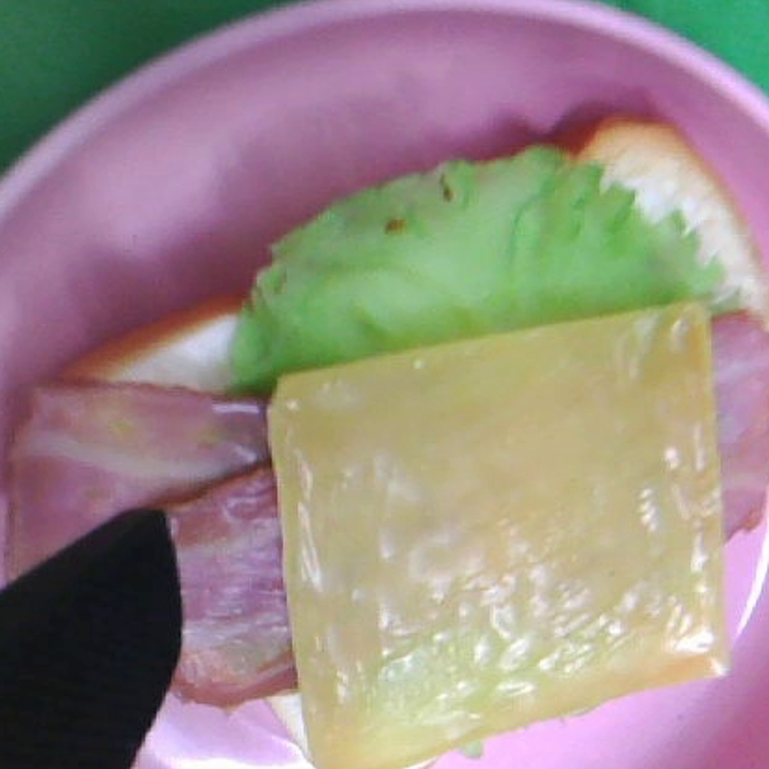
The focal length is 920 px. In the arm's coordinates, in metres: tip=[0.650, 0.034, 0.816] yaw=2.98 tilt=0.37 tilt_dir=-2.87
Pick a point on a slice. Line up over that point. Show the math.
Slice: at (501, 518)
Spot straight below the gripper: (422, 445)
Gap right in the image: about 0.016 m
Gap up in the image: about -0.016 m
Image right, in the arm's axes = (cos(yaw), sin(yaw)) = (cos(2.98), sin(2.98)) = (-0.987, 0.161)
Image up, in the arm's axes = (-sin(yaw), cos(yaw)) = (-0.161, -0.987)
Move = gap right * image right + gap up * image up = 0.016 * (-0.987, 0.161) + (-0.016) * (-0.161, -0.987) = (-0.013, 0.018) m
Target = tip + move = (0.650, 0.034) + (-0.013, 0.018) = (0.637, 0.052) m
Length of the move = sqrt((-0.013)^2 + 0.018^2) = 0.022 m
Lined up to begin with (within 0.02 m)? 0.022 >= 0.02, so no
